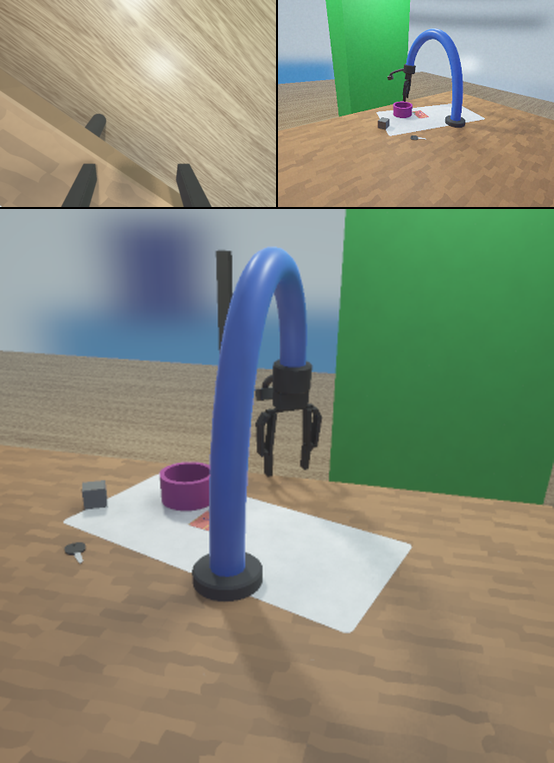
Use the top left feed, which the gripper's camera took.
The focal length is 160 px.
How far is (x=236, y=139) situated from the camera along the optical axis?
1026 millimetres

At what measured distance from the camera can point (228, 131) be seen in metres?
1.009

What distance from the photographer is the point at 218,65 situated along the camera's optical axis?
899 mm

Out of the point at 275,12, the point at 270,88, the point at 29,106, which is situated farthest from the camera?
the point at 270,88

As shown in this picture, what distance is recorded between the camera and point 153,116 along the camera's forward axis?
975 mm

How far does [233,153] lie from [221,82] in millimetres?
494

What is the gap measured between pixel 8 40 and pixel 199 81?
1.059 metres

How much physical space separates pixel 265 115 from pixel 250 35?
492 mm

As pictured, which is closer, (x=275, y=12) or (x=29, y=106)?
(x=29, y=106)

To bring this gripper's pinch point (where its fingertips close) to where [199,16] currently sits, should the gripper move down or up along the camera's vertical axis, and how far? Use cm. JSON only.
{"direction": "up", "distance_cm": 50.6}

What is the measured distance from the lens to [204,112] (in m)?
0.972

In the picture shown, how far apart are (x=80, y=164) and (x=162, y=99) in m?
0.838

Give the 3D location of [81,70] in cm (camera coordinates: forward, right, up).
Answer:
(89.3, -31.8, 18.6)

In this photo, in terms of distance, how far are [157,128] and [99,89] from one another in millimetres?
427

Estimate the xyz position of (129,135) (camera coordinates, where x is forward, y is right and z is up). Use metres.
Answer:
(1.006, -0.053, -0.202)

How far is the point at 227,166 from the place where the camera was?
3.543 ft

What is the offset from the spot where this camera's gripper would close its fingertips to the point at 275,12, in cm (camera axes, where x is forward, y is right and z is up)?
(69.8, 71.7, 53.1)

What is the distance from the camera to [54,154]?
0.429ft

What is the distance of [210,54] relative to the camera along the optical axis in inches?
34.70

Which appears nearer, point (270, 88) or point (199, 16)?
point (199, 16)

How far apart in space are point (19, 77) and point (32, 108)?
0.980 metres

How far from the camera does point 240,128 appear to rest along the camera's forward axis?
100.6 centimetres

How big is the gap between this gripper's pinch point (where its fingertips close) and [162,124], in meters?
0.874

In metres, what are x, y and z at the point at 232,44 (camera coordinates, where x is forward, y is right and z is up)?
(0.869, 0.515, 0.322)

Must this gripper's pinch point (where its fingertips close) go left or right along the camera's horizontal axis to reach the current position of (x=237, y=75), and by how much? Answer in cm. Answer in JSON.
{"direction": "right", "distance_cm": 57.2}

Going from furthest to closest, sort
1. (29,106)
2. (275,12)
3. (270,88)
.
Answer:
1. (270,88)
2. (275,12)
3. (29,106)

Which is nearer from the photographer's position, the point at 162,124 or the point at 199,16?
the point at 199,16
